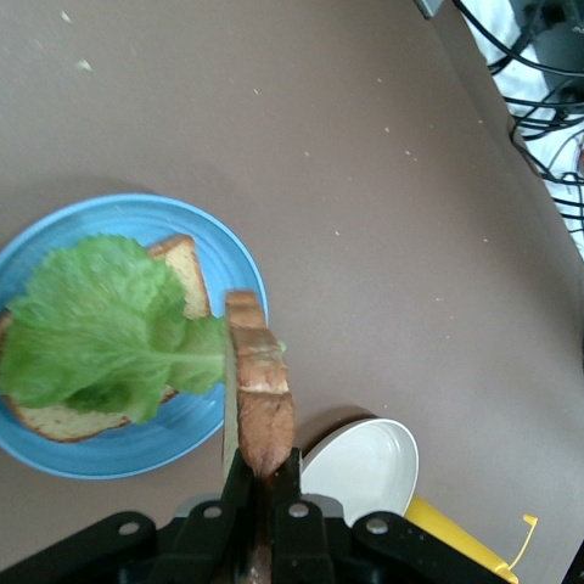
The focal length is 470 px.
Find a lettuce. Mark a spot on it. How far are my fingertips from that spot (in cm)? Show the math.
Where the fingertips would meet: at (266, 475), depth ≈ 16.4 cm
Lettuce: at (101, 335), depth ≈ 27.8 cm
Ahead = object depth - fingertip depth = 27.8 - 16.4 = 11.4 cm
Right of the fingertips ≈ -10.4 cm
Down from the fingertips ≈ -4.0 cm
Straight-line distance = sqrt(ahead^2 + right^2 + down^2) = sqrt(11.4^2 + (-10.4)^2 + (-4.0)^2) = 15.9 cm
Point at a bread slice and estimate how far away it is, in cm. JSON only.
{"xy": [57, 422], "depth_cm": 30.0}
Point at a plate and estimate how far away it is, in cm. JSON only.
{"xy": [134, 449], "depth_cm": 34.7}
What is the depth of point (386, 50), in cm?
40.3
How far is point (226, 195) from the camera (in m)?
0.354
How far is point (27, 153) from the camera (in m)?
0.273
